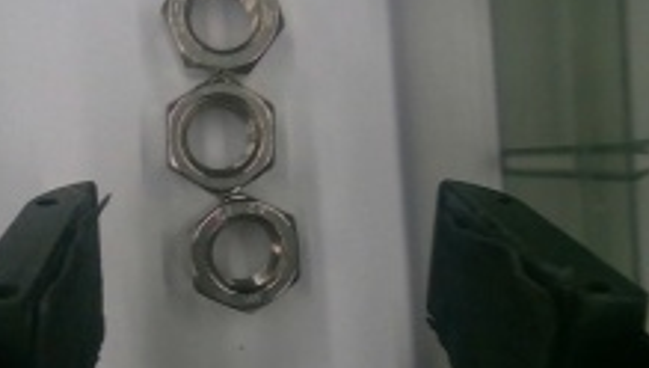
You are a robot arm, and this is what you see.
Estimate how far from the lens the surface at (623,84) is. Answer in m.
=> around 0.104 m
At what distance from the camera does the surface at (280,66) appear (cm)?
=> around 13.5 cm
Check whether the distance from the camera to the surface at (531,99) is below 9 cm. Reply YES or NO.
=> NO
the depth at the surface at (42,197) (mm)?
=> around 87 mm
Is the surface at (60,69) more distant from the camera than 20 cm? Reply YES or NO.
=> NO
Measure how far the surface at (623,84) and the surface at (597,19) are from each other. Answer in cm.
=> around 1.1 cm
